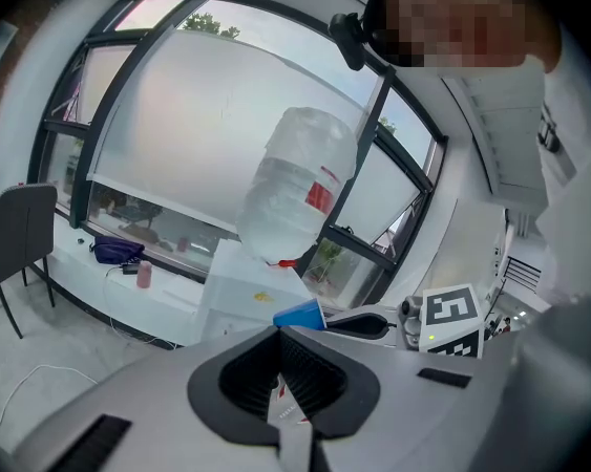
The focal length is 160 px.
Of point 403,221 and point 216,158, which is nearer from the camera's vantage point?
point 216,158

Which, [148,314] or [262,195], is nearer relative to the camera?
[262,195]

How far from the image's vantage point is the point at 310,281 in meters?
1.35

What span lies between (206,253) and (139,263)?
0.44 meters

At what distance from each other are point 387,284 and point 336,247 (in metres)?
0.63

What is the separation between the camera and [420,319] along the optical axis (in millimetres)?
138

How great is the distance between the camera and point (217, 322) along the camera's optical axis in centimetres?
37.7

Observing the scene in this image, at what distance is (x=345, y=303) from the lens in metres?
1.55

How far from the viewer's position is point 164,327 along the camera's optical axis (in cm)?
61.3

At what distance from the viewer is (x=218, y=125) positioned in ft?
2.56

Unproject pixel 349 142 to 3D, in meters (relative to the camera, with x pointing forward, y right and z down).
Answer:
(0.395, 0.147, -0.256)

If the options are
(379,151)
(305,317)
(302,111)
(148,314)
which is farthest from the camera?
(379,151)

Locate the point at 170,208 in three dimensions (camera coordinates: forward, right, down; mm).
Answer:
(815, -765, -186)

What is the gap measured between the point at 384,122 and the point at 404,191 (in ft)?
2.03

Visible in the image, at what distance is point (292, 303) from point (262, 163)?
0.38 metres

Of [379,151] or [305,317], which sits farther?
[379,151]

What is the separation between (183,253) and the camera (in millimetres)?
944

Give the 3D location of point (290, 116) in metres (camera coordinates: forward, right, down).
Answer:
(0.371, -0.010, -0.316)

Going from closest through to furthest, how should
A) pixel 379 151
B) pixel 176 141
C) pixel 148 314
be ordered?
pixel 148 314 → pixel 176 141 → pixel 379 151

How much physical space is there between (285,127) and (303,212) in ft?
0.75

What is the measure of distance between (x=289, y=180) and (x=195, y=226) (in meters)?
0.84

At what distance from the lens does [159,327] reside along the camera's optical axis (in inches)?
23.79

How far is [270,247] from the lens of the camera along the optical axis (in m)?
0.41
